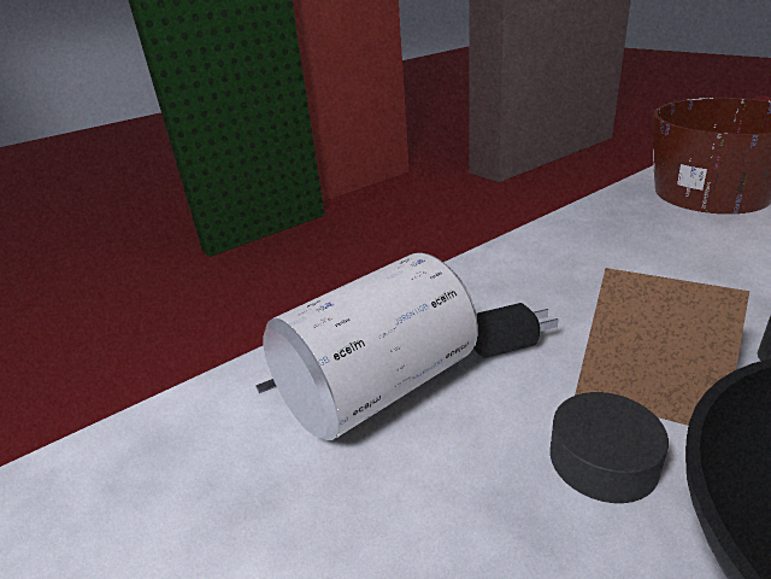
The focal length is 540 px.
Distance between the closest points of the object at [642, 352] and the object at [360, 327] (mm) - 65 mm
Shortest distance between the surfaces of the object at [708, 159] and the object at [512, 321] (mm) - 242 mm
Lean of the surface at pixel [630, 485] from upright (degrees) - 0°
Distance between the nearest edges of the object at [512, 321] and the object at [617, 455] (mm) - 64 mm
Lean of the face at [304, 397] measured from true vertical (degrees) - 0°
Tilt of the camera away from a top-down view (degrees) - 58°
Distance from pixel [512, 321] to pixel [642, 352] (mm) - 78 mm
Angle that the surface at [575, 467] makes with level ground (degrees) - 90°
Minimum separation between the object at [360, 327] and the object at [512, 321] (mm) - 9 mm
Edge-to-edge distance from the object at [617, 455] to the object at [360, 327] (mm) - 63 mm
